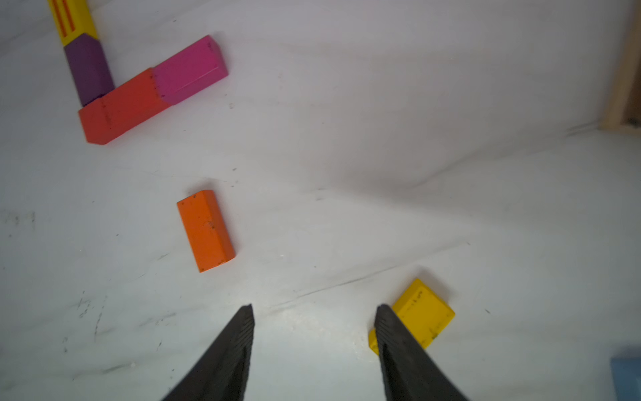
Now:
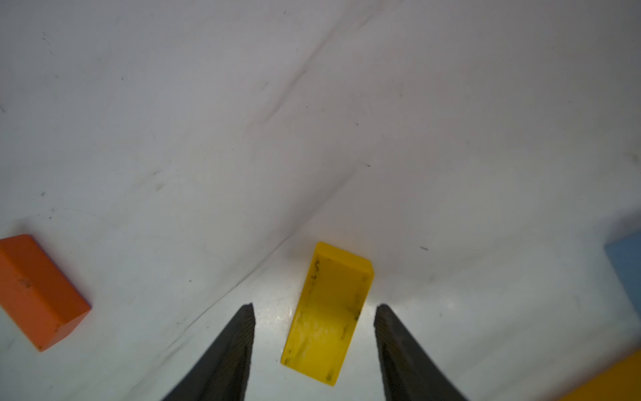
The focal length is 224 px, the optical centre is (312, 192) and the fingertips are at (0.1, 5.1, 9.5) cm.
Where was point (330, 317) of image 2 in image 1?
[415, 330]
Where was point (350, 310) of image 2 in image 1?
[431, 331]
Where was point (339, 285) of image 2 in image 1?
[429, 312]
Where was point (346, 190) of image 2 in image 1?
[447, 253]
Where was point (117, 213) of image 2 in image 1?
[281, 203]
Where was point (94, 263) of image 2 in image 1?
[250, 228]
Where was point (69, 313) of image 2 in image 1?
[228, 255]
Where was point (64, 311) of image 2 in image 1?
[227, 253]
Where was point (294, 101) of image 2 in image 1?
[433, 185]
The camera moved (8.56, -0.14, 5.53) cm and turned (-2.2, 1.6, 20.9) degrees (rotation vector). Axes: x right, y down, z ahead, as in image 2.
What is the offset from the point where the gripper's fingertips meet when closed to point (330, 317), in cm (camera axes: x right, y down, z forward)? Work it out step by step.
In image 1: (415, 330)
Lens distortion: small
Corrected for the turn = (415, 330) rotated by (2.2, -1.6, -20.9) degrees = (445, 274)
Shift in x = 445 - 330 = 115 px
Pixels from centre = 445 - 312 = 133 px
Depth = (focal length * move right - pixels from centre * move ahead) / shift = (224 * 8.56 - 133 * 5.53) / 115 = (1917.44 - 735.49) / 115 = 1181.95 / 115 = 10.3 cm
Right of the camera: about 0.8 cm
Down from the camera: about 5.4 cm
From the fingertips = (right, down, depth) - fingertips = (0.8, 5.4, 10.3) - (0.1, 5.1, 9.5) = (0.7, 0.3, 0.8) cm
Between the fingers? maybe
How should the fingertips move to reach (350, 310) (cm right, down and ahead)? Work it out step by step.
In image 1: (431, 331)
Lens distortion: small
Corrected for the turn = (431, 331) rotated by (2.2, -1.6, -20.9) degrees = (460, 269)
Shift in x = 460 - 350 = 110 px
Pixels from centre = 460 - 312 = 148 px
Depth = (focal length * move right - pixels from centre * move ahead) / shift = (224 * 8.56 - 148 * 5.53) / 110 = (1917.44 - 818.44) / 110 = 1099 / 110 = 10.0 cm
Right of the camera: about 1.7 cm
Down from the camera: about 4.9 cm
From the fingertips = (right, down, depth) - fingertips = (1.7, 4.9, 10.0) - (0.1, 5.1, 9.5) = (1.6, -0.2, 0.5) cm
Between the fingers? maybe
